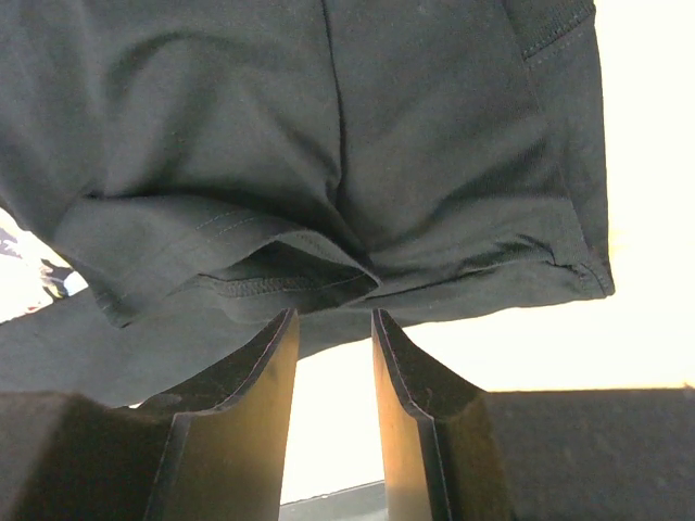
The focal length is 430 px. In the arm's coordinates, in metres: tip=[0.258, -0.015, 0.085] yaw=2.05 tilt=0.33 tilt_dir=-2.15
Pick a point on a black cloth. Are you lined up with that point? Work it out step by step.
Black cloth: at (237, 162)
Going straight down, the gripper lands at: (361, 223)
Error right in the picture: about -0.058 m
Error up in the picture: about 0.030 m
Picture right, in the arm's axes = (cos(yaw), sin(yaw)) = (cos(2.05), sin(2.05)) = (-0.461, 0.887)
Picture up, in the arm's axes = (-sin(yaw), cos(yaw)) = (-0.887, -0.461)
Move = error right * picture right + error up * picture up = -0.058 * (-0.461, 0.887) + 0.030 * (-0.887, -0.461) = (0.000, -0.065) m
Goal = tip + move = (0.258, -0.015) + (0.000, -0.065) = (0.258, -0.080) m
Length of the move = sqrt(0.000^2 + (-0.065)^2) = 0.065 m
Lined up (within 0.02 m)? 0.065 >= 0.02, so no
